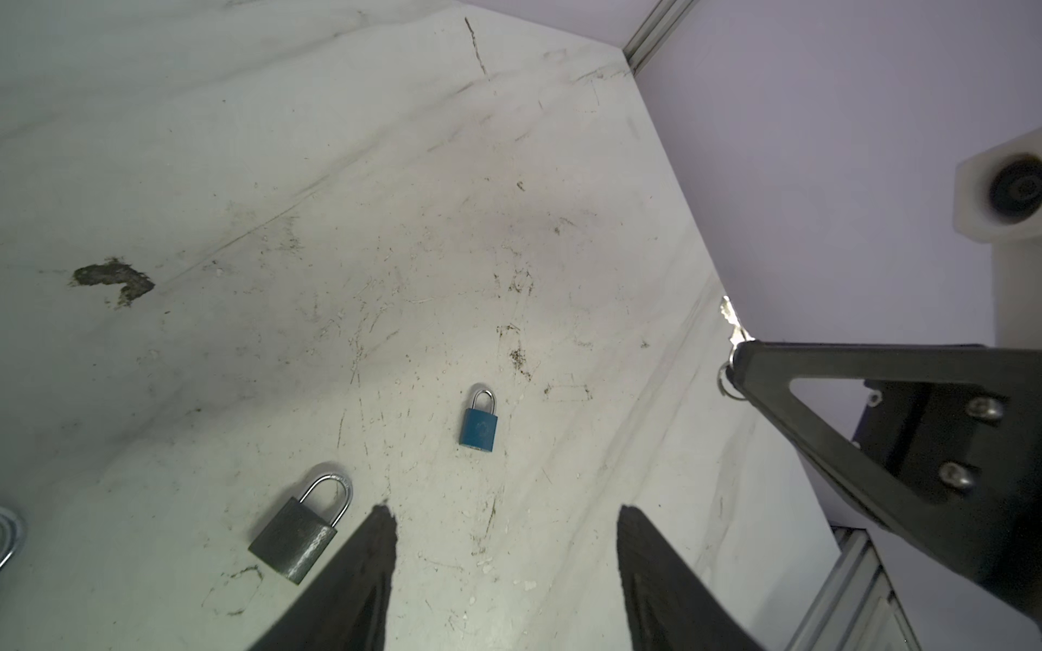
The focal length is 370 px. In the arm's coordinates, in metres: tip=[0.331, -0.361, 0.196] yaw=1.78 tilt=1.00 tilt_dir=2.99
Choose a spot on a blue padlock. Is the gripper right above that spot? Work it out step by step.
Blue padlock: pixel (478, 424)
Where the gripper would land: (375, 519)
Gap right in the image ≈ 0.060 m
Gap up in the image ≈ 0.056 m
Image right, in the arm's axes = (cos(yaw), sin(yaw)) = (cos(1.78), sin(1.78)) = (-0.208, 0.978)
Image up, in the arm's axes = (-sin(yaw), cos(yaw)) = (-0.978, -0.208)
Move = gap right * image right + gap up * image up = 0.060 * (-0.208, 0.978) + 0.056 * (-0.978, -0.208) = (-0.067, 0.047) m
New position = tip + move = (0.331, -0.361) + (-0.067, 0.047) = (0.264, -0.314) m
Distance to move = sqrt((-0.067)^2 + 0.047^2) = 0.082 m
Lined up (within 0.02 m)? 0.082 >= 0.02, so no
